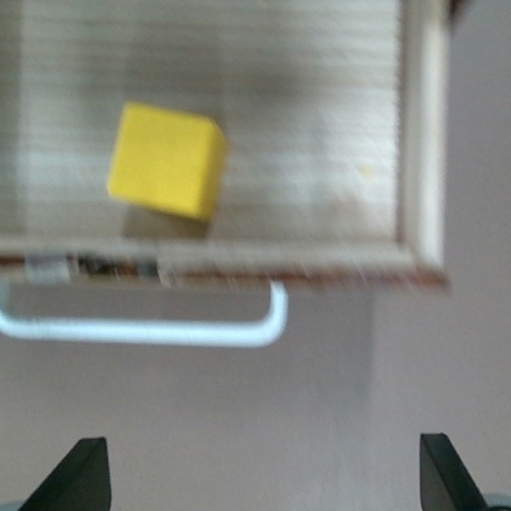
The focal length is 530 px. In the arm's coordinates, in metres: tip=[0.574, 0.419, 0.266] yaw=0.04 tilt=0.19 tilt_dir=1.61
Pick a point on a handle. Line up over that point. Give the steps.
Handle: at (261, 332)
Going straight down, the gripper lands at: (284, 349)
Gap right in the image ≈ -0.009 m
Gap up in the image ≈ 0.025 m
Image right, in the arm's axes = (cos(yaw), sin(yaw)) = (cos(0.04), sin(0.04)) = (0.999, 0.040)
Image up, in the arm's axes = (-sin(yaw), cos(yaw)) = (-0.040, 0.999)
Move = gap right × image right + gap up × image up = -0.009 × (0.999, 0.040) + 0.025 × (-0.040, 0.999) = (-0.010, 0.025) m
Target = tip + move = (0.574, 0.419) + (-0.010, 0.025) = (0.564, 0.444) m
Distance to move = √((-0.010)² + 0.025²) = 0.027 m
Already lined up (within 0.02 m)? 0.027 ≥ 0.02, so no
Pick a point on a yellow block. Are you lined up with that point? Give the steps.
Yellow block: at (170, 153)
Going straight down, the gripper lands at: (284, 349)
Gap right in the image ≈ -0.053 m
Gap up in the image ≈ 0.118 m
Image right, in the arm's axes = (cos(yaw), sin(yaw)) = (cos(0.04), sin(0.04)) = (0.999, 0.040)
Image up, in the arm's axes = (-sin(yaw), cos(yaw)) = (-0.040, 0.999)
Move = gap right × image right + gap up × image up = -0.053 × (0.999, 0.040) + 0.118 × (-0.040, 0.999) = (-0.058, 0.116) m
Target = tip + move = (0.574, 0.419) + (-0.058, 0.116) = (0.516, 0.535) m
Distance to move = √((-0.058)² + 0.116²) = 0.130 m
Lined up (within 0.02 m)? 0.130 ≥ 0.02, so no
